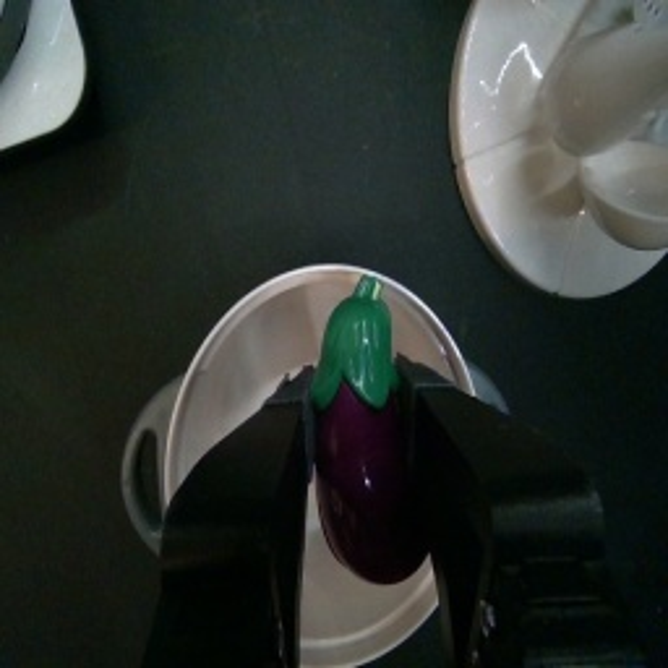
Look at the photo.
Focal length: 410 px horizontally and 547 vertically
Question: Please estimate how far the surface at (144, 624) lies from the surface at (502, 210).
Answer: The segment joining the surface at (144, 624) and the surface at (502, 210) has a length of 21.8 centimeters.

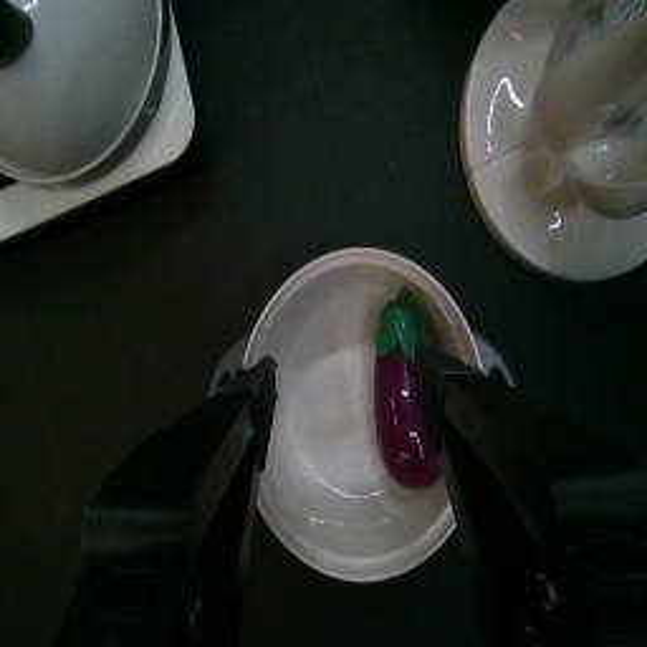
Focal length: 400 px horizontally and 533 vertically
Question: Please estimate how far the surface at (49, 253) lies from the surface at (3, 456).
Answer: The segment joining the surface at (49, 253) and the surface at (3, 456) has a length of 9.4 centimeters.

